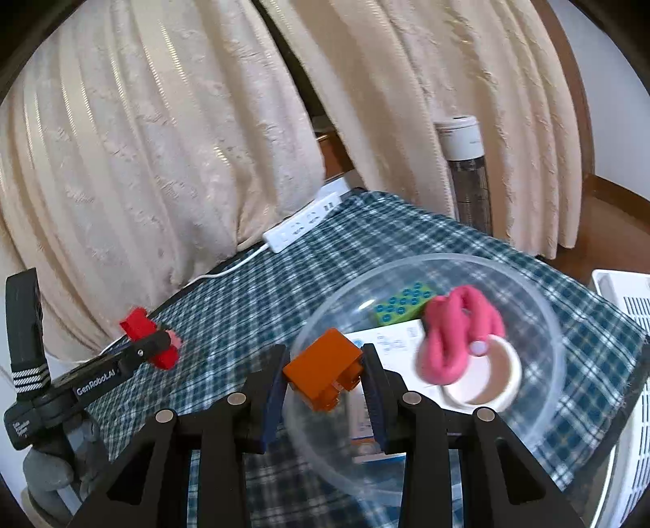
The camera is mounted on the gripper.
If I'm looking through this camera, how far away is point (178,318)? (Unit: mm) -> around 484 mm
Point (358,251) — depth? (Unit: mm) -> around 374 mm
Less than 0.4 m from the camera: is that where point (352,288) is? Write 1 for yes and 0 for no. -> 1
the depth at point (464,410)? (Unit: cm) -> around 12 cm
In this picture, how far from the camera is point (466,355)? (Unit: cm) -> around 13 cm
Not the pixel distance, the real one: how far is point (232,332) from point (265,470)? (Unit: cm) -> around 22 cm
